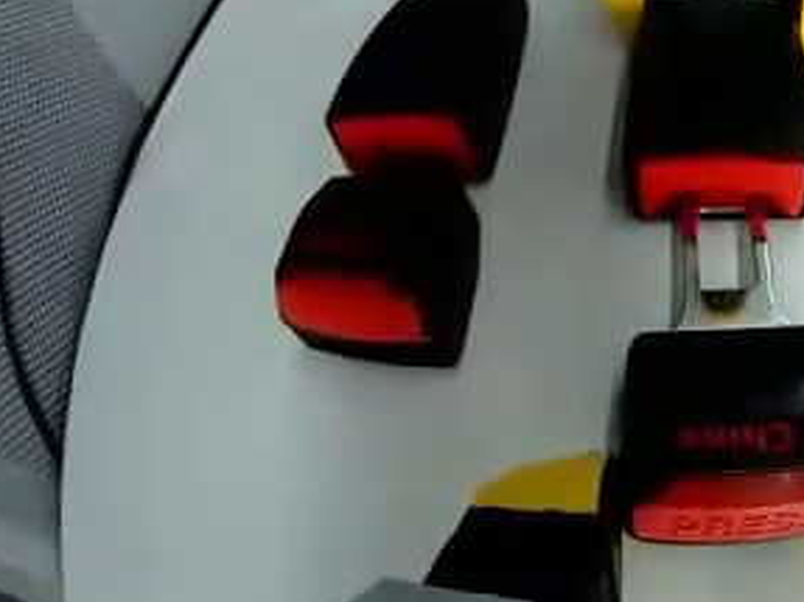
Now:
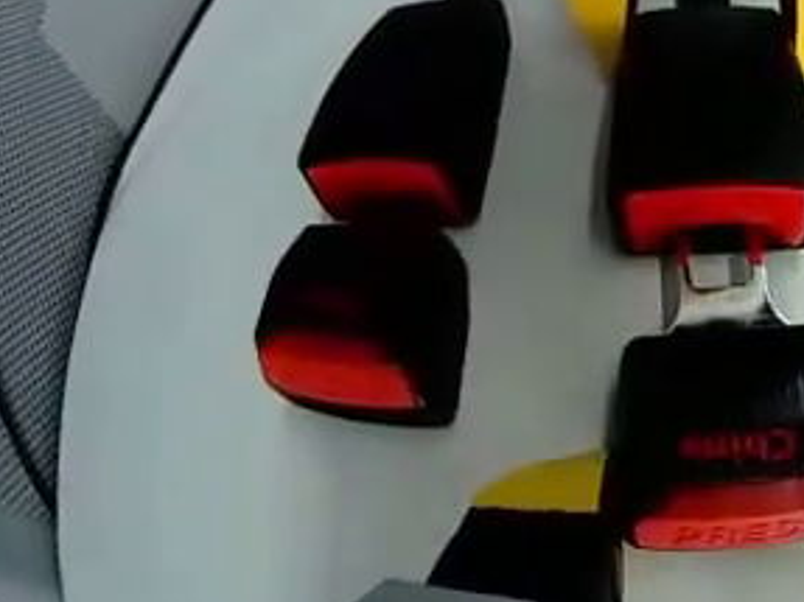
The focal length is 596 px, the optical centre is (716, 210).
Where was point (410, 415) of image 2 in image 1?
[419, 353]
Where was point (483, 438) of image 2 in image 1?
[486, 394]
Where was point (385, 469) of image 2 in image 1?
[392, 411]
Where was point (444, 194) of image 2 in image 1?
[462, 151]
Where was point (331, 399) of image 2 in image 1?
[345, 334]
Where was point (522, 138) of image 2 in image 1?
[537, 106]
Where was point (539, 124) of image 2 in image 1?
[554, 93]
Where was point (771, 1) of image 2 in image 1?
out of view
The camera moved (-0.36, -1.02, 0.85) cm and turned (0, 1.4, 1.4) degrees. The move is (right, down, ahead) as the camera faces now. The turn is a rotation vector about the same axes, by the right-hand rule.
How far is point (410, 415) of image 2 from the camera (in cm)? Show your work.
Same point in image 1: (419, 353)
Lens distortion: too large to triangulate
Estimated depth ≈ 11.7 cm
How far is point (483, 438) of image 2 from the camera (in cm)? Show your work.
Same point in image 1: (486, 394)
Lens distortion: too large to triangulate
Estimated depth ≈ 12.9 cm
